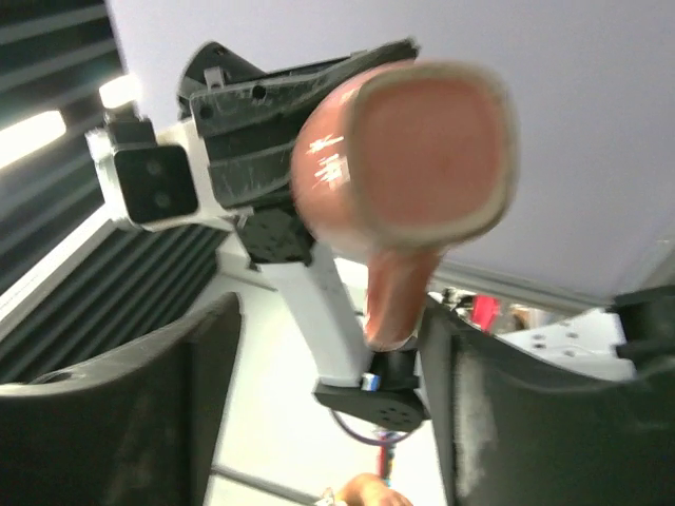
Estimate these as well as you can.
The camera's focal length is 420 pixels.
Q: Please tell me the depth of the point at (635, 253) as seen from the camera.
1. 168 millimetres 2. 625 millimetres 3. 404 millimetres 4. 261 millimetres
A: 2
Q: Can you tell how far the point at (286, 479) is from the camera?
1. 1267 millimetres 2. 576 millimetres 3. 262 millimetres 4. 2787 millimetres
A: 4
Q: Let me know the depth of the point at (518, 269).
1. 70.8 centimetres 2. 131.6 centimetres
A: 1
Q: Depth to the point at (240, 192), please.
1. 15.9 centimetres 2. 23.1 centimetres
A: 2
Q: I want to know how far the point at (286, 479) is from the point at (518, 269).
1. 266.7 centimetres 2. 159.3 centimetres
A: 1
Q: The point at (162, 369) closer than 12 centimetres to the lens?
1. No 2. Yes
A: 2
